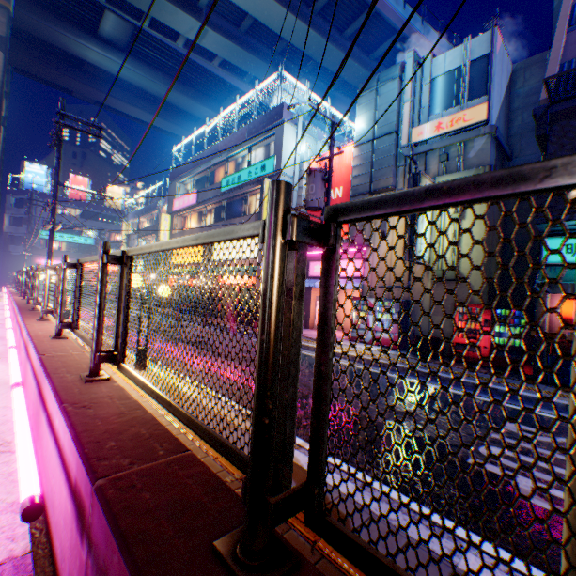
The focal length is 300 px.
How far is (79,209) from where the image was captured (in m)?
52.2

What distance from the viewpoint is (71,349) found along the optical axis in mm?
3988

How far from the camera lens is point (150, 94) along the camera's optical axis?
116 ft

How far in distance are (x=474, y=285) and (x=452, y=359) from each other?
40.3 feet

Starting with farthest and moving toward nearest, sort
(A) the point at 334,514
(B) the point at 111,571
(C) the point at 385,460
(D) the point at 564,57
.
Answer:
(D) the point at 564,57, (C) the point at 385,460, (A) the point at 334,514, (B) the point at 111,571

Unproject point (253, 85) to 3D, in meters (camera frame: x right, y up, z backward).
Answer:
(-3.82, 22.27, -33.20)

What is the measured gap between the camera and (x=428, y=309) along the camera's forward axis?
12389mm

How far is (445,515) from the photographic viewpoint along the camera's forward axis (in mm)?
3083

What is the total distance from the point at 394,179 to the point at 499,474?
40.4 feet

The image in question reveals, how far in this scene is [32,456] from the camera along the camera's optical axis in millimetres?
1912

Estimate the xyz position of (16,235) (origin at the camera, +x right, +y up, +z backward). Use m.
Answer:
(-43.11, 8.37, -47.59)

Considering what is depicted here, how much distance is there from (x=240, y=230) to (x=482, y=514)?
137 cm

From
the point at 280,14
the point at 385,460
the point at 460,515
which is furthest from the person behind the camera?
the point at 280,14

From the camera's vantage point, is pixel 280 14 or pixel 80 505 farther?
pixel 280 14

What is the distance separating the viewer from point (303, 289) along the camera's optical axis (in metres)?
1.26

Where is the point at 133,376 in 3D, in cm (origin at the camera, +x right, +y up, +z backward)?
(-131, -75, -255)

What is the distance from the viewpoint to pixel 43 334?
4.84 m

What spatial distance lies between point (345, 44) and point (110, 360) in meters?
32.8

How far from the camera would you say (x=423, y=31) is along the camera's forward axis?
27.0 meters

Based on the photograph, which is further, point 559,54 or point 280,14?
point 280,14

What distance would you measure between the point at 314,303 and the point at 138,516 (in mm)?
17113

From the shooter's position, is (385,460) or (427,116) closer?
(385,460)

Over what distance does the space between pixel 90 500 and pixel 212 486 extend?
0.57 meters
